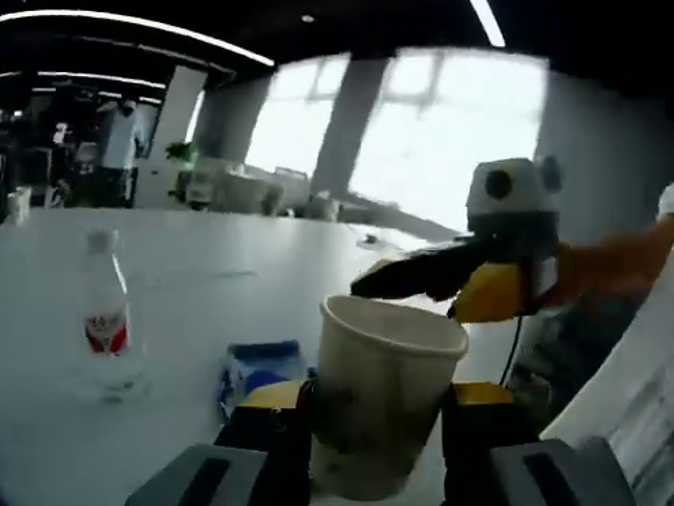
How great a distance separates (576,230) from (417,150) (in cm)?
166.0

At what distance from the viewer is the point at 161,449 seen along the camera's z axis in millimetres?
185

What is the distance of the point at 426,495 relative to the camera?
20.2cm

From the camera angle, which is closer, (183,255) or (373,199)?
(183,255)

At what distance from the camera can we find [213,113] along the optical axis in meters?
5.184

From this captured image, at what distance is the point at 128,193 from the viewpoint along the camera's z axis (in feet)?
7.862

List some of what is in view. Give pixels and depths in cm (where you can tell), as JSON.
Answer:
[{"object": "clear water bottle", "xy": [106, 316]}, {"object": "white paper cup", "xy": [380, 393], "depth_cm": 8.1}, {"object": "blue-and-white packet", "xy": [263, 369], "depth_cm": 34.1}]

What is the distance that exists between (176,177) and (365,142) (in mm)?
2155

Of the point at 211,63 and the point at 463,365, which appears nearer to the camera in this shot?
the point at 463,365

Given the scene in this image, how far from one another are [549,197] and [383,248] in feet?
3.825

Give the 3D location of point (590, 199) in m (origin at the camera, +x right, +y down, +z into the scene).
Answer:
(1.998, -0.454, 1.618)

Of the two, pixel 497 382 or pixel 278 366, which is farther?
pixel 497 382

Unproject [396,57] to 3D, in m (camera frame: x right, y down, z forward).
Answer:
(0.621, -2.247, 2.712)

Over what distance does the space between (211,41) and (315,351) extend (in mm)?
4527

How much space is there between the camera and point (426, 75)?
8.225 feet

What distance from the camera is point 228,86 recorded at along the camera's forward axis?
490.8cm

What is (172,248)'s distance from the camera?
0.657 meters

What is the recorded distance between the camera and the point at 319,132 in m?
3.393
